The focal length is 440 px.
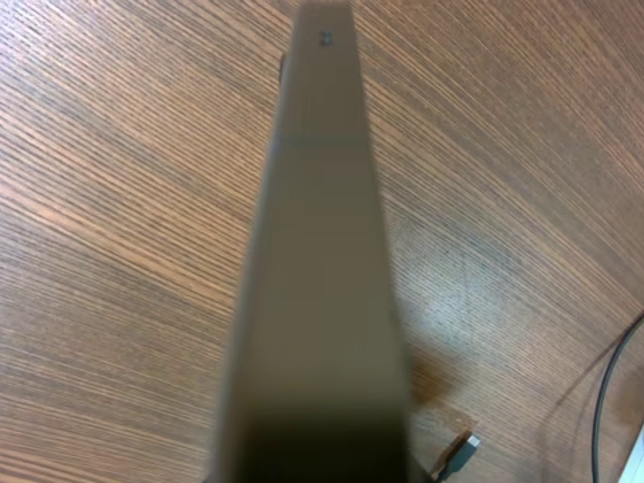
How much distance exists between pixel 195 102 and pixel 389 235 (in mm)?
125

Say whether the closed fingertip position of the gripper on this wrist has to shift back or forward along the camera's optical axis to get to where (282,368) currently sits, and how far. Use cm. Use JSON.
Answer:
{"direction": "back", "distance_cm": 5.2}

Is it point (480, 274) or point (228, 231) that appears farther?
point (480, 274)

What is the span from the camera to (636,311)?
33.2 centimetres

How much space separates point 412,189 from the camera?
0.803 feet

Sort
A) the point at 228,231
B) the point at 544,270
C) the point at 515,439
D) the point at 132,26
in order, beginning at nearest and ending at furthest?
the point at 132,26 → the point at 228,231 → the point at 544,270 → the point at 515,439

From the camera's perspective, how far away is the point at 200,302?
9.08 inches

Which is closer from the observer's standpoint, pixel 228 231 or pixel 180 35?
pixel 180 35

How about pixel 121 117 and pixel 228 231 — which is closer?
pixel 121 117

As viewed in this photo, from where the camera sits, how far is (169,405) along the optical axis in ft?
0.803

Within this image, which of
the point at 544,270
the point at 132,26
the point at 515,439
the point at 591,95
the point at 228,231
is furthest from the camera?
the point at 515,439

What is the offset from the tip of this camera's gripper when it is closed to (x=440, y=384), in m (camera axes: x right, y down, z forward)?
(0.082, 0.064, 0.202)

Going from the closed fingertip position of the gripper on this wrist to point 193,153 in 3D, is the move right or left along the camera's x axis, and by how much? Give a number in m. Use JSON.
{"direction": "left", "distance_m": 0.060}

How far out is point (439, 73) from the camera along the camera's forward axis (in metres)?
0.228

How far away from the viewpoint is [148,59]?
0.189 m

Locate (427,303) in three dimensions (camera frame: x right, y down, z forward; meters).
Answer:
(0.066, 0.039, 0.273)

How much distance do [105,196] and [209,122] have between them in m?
0.059

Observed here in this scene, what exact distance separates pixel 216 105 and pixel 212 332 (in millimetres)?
119

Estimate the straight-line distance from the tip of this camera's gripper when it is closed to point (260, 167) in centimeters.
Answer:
14.5

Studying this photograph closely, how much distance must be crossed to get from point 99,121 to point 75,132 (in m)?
0.011

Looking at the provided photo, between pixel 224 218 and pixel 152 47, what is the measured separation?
3.26 inches

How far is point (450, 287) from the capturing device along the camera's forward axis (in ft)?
0.898

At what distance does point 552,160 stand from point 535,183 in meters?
0.017

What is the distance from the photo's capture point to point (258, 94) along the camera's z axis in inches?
8.13

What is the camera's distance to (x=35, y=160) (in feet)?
0.621

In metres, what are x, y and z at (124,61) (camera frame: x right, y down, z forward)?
(-0.085, -0.078, 0.187)

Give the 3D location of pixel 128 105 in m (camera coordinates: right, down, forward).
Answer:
(-0.086, -0.060, 0.193)
